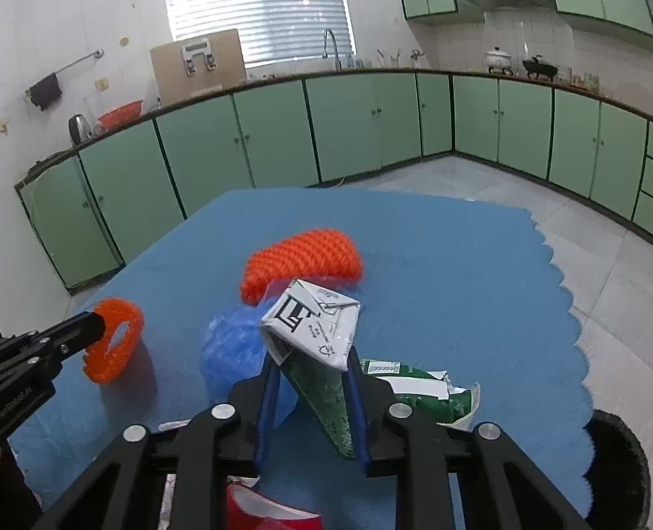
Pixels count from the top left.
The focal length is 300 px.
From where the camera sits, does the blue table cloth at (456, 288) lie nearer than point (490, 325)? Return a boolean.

False

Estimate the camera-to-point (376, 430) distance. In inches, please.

2.9 inches

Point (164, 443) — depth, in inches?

2.6 inches

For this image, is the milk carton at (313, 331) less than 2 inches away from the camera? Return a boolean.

False

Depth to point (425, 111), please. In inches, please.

78.9 inches

